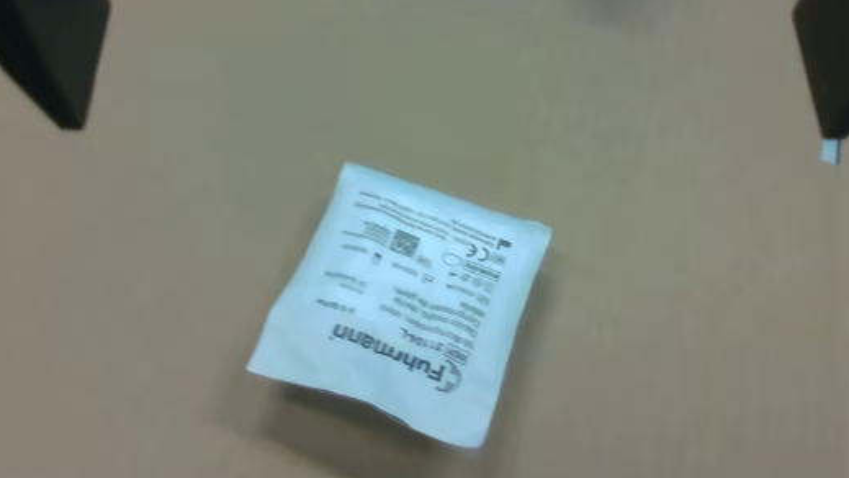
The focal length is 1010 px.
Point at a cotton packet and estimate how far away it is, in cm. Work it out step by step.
Pixel: (396, 315)
Opposite edges: (298, 268), (512, 339)
Span in the image = √((512 − 298)² + (339 − 268)²) = 225 px
Physical span ≈ 7.0 cm
Depth = focal length × physical span / span in the image = 1010 × 7.0 / 225 = 31.4 cm
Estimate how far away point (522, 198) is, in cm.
37.1
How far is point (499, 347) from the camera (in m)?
0.31
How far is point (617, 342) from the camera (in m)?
0.34
